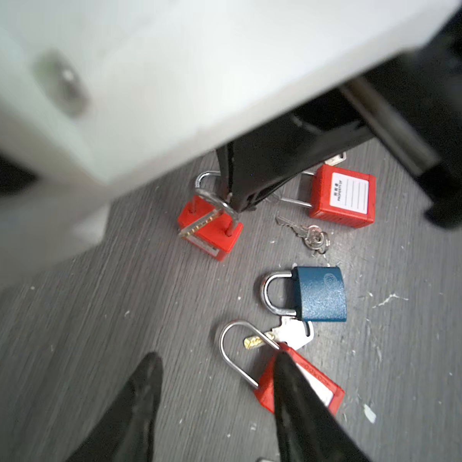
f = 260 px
If the gripper visits the red padlock at (329,392) and then comes home, is the homeward part of the trip rightward as seen from the wrist camera? no
With the picture turned half a revolution, where would the gripper lie relative to the red padlock at (329,392), right or left? right
To tap the red lock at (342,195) on the edge farthest from the gripper, which edge should the gripper aim for, left or right as seen by the camera? right
